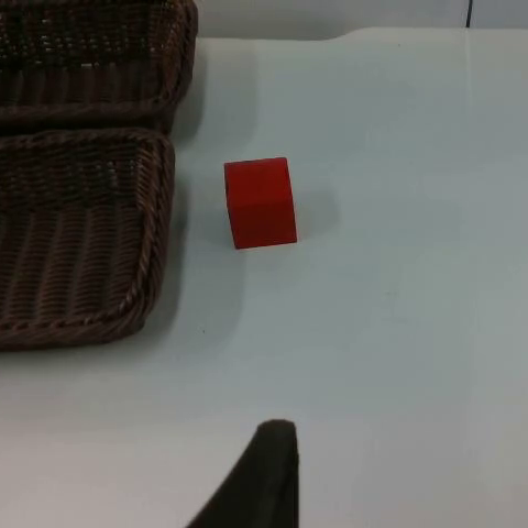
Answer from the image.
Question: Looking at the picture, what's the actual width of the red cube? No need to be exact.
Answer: ~2 in

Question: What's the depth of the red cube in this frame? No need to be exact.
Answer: ~20 in

